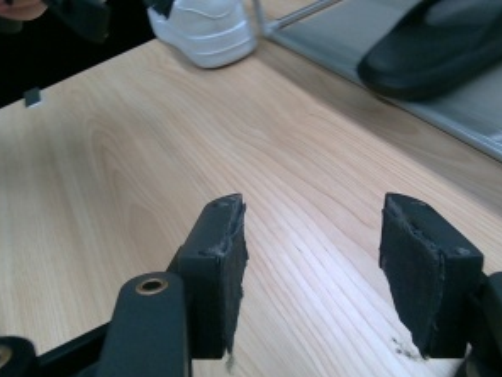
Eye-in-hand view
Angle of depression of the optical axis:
44°
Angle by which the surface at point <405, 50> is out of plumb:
85°
